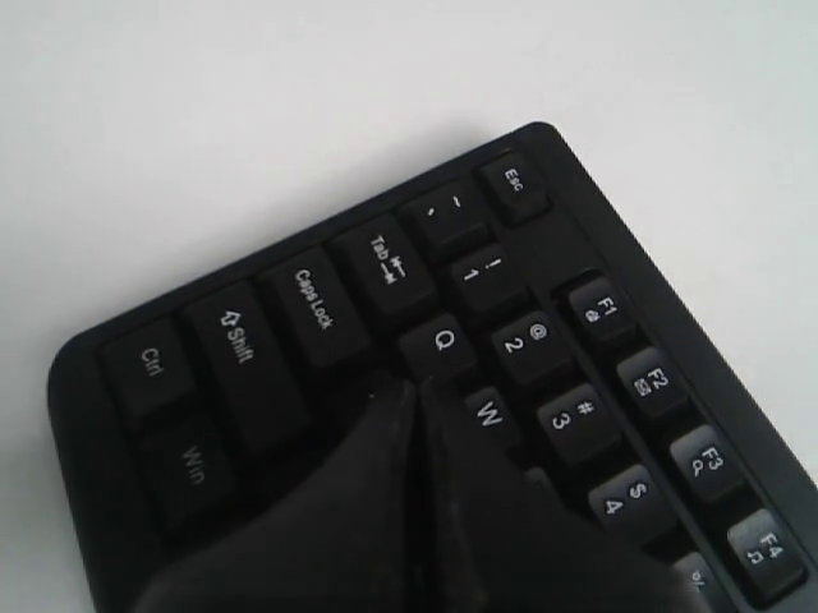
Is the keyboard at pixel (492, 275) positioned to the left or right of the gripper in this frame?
right
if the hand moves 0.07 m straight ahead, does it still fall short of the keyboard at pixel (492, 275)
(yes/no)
no
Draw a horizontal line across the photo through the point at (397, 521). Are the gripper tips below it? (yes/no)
no
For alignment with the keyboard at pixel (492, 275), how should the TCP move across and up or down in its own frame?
right by 0.019 m and up by 0.023 m
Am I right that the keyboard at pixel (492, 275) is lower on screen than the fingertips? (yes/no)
no
